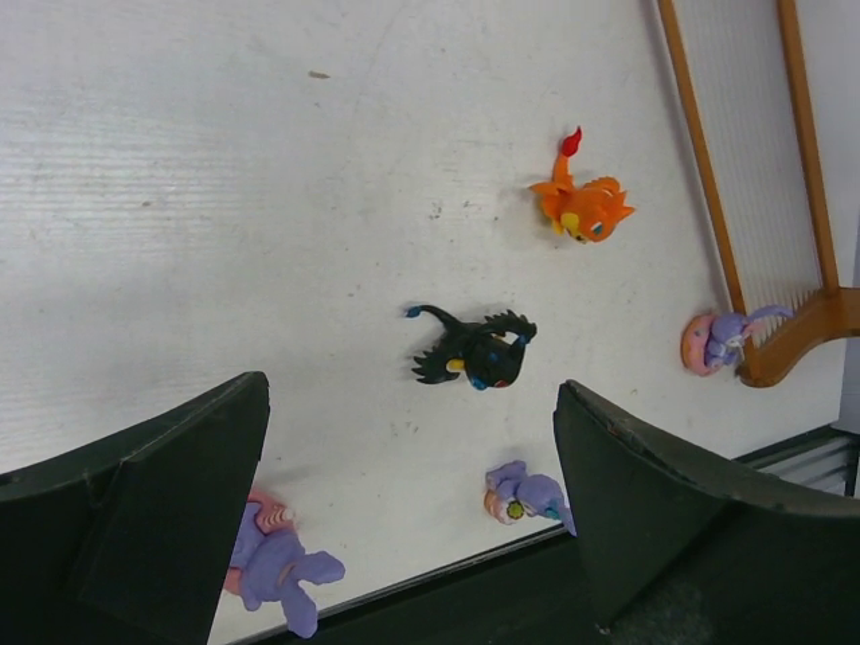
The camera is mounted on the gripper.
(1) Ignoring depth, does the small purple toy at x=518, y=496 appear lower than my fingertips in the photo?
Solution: Yes.
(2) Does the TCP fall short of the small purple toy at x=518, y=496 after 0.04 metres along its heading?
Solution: Yes.
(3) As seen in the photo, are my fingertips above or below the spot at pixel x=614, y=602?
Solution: Above.
